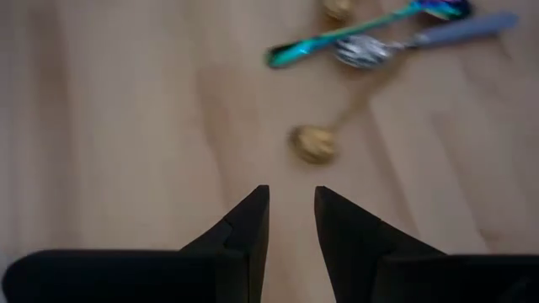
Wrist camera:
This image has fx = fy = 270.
In a horizontally flipped copy of this photo, which side of the gold spoon located at <312, 138> would the lavender handle be on: left or right?
Answer:
left
Would an arrow drawn from the gripper pointing toward the lavender handle aim to the right or left?
Answer:
right
